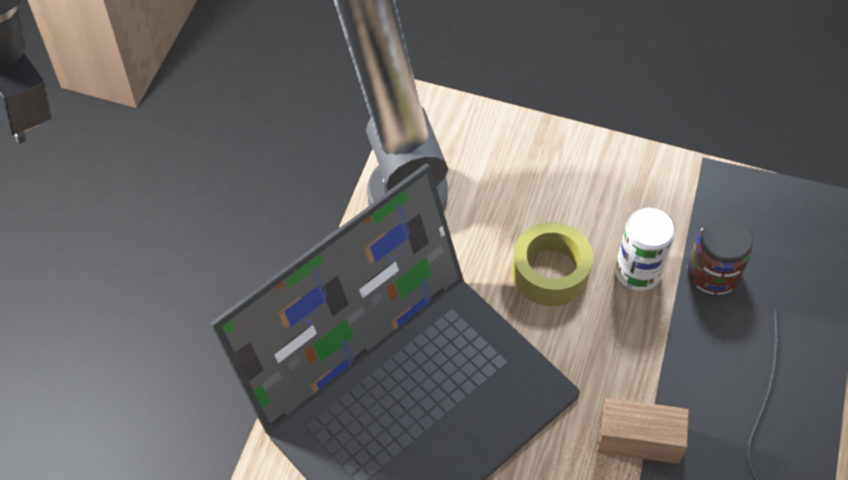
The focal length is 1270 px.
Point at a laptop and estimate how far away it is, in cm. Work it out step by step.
Position in the image: (388, 354)
Opposite edges: (280, 450), (484, 300)
Apparent span = √((484 − 280)² + (450 − 300)²) = 253 px
Physical span ≈ 35.1 cm
Distance = focal length × physical span / apparent span = 1270 × 35.1 / 253 = 176.2 cm
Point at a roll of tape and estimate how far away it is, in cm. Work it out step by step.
Position in the image: (561, 243)
Opposite edges: (552, 222), (552, 305)
Apparent span = 305 − 222 = 83 px
Physical span ≈ 11.9 cm
Distance = focal length × physical span / apparent span = 1270 × 11.9 / 83 = 182.1 cm
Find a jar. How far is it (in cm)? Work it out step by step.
Position in the image: (720, 255)
Opposite edges: (705, 290), (735, 218)
Apparent span = √((735 − 705)² + (290 − 218)²) = 78 px
Physical span ≈ 11.1 cm
Distance = focal length × physical span / apparent span = 1270 × 11.1 / 78 = 180.7 cm
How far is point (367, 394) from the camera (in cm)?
170.6
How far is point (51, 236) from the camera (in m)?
2.573
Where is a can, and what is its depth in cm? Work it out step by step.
Position in the image: (644, 249)
Opposite edges: (622, 242), (667, 256)
Apparent span = √((667 − 622)² + (256 − 242)²) = 47 px
Physical span ≈ 6.4 cm
Distance = focal length × physical span / apparent span = 1270 × 6.4 / 47 = 172.9 cm
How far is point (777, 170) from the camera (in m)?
2.664
